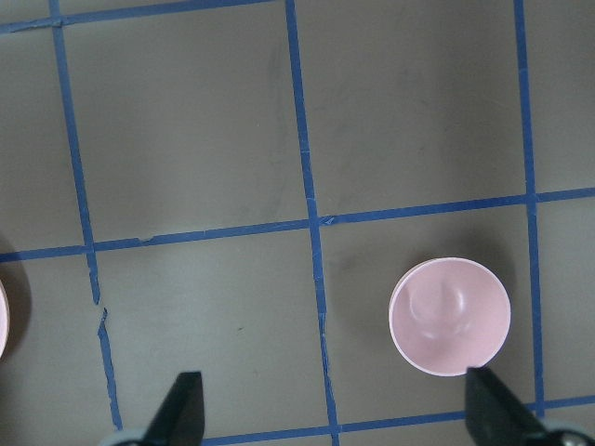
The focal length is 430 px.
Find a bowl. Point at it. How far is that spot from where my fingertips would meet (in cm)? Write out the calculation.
Where the fingertips would meet: at (331, 379), depth: about 16.0 cm
Bowl: at (449, 310), depth: about 46.4 cm
Forward = object depth - fingertip depth = 46.4 - 16.0 = 30.4 cm
Right of the fingertips: about 15.0 cm
Down from the fingertips: about 3.5 cm
Straight-line distance = sqrt(forward^2 + right^2 + down^2) = sqrt(30.4^2 + 15.0^2 + 3.5^2) = 34.1 cm
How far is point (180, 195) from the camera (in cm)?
45.3
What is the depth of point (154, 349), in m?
0.472
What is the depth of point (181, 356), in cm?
47.3
